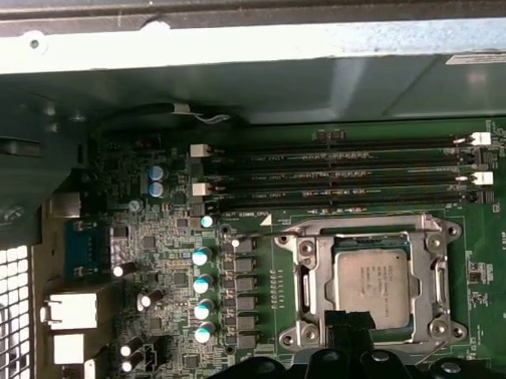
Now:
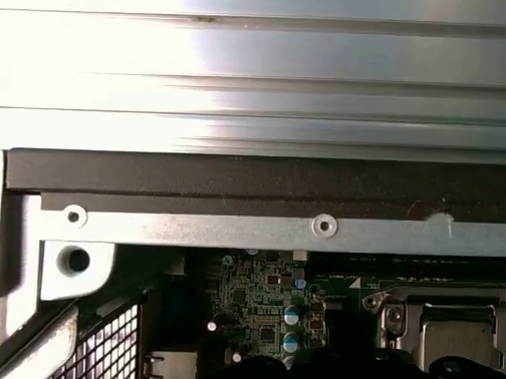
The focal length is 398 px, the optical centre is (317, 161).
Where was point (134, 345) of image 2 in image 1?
[24, 287]
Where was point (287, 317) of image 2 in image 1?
[195, 257]
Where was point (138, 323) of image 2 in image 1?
[29, 265]
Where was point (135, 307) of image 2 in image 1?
[23, 247]
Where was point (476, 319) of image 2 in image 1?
[390, 246]
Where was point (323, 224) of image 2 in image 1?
[33, 42]
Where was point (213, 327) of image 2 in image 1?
[120, 272]
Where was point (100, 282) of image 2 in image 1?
out of view
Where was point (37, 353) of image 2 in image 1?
out of view
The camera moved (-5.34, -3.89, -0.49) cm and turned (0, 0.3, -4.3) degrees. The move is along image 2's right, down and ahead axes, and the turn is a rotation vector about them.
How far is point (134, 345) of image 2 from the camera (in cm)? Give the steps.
Same point in image 1: (24, 287)
Lens distortion: small
Without the rotation = (24, 287) rotated by (0, -0.3, 4.3) degrees = (12, 265)
Shift in x = 12 - 134 = -122 px
Pixels from centre = 12 - 317 = -305 px
Depth = (focal length × move right - pixels from centre × move ahead) / shift = (398 × (-5.34) - (-305) × (-0.49)) / (-122) = (-2125.32 - 149.45) / (-122) = -2274.77 / (-122) = 18.6 cm
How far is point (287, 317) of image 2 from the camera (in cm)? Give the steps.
Same point in image 1: (195, 257)
Lens distortion: small
Without the rotation = (195, 257) rotated by (0, -0.3, 4.3) degrees = (186, 248)
Shift in x = 186 - 287 = -101 px
Pixels from centre = 186 - 317 = -131 px
Depth = (focal length × move right - pixels from centre × move ahead) / shift = (398 × (-5.34) - (-131) × (-0.49)) / (-101) = (-2125.32 - 64.19) / (-101) = -2189.51 / (-101) = 21.7 cm
